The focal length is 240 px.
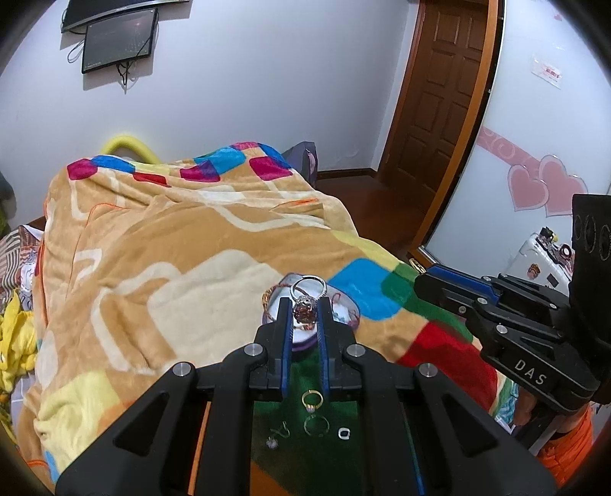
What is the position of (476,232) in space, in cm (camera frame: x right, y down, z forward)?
(84.6, -6.5, 94.4)

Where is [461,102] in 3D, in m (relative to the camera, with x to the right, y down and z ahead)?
(1.140, -1.058, 1.196)

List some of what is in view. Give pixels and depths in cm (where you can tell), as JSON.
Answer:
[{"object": "silver ring", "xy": [315, 425]}, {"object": "colourful blanket", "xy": [172, 243], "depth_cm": 28.8}, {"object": "gold-and-red chain", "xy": [265, 301]}, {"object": "gold ring", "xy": [312, 399]}, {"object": "earring", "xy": [272, 443], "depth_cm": 14.2}, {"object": "small purple-rimmed white dish", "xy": [346, 310], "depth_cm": 24.6}]

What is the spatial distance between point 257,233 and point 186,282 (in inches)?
5.23

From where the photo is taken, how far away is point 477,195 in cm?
88.9

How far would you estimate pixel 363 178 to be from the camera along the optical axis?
2158mm

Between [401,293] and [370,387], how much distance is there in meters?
0.274

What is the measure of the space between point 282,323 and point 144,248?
0.916 feet

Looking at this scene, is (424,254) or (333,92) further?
(333,92)

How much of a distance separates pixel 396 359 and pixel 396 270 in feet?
0.551

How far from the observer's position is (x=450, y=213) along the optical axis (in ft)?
3.470

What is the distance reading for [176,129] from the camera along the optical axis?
1.060 m

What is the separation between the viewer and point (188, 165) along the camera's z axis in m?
0.670

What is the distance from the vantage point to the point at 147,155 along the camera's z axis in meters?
1.020

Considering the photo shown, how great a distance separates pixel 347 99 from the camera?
5.044 feet

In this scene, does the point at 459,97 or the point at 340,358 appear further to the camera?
the point at 459,97

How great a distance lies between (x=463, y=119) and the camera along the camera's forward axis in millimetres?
1239

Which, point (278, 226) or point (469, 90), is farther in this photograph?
point (469, 90)
